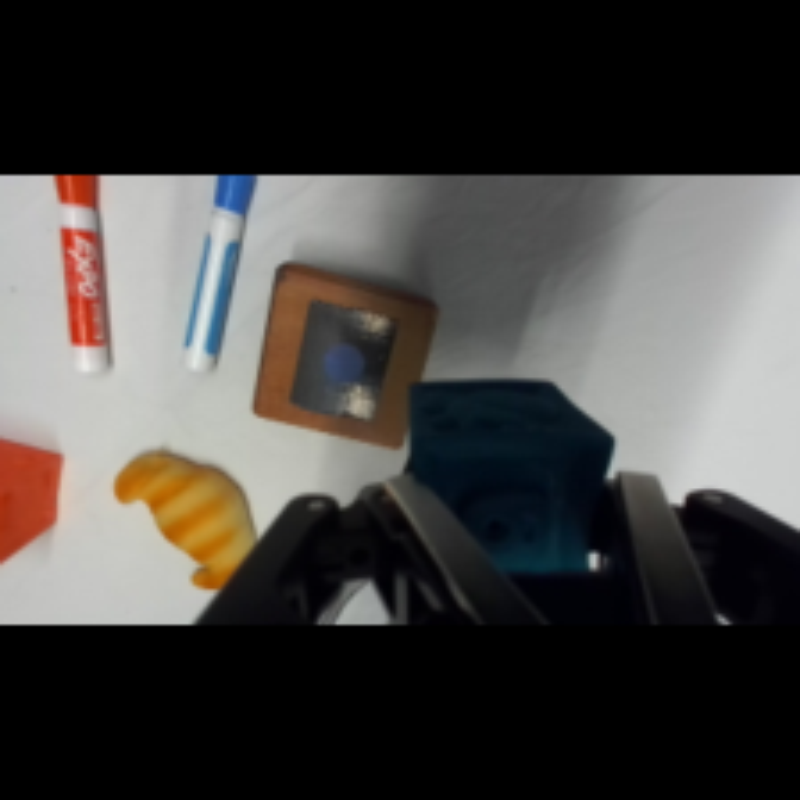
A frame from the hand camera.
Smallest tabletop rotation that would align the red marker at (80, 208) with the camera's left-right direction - 85°
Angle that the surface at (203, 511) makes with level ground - 18°
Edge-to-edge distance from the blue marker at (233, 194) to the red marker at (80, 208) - 5.0 cm
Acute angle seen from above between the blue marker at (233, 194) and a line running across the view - 71°
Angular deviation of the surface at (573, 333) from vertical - 90°
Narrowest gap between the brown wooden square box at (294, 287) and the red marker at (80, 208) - 9.9 cm
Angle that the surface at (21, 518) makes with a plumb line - 1°
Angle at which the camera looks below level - 75°
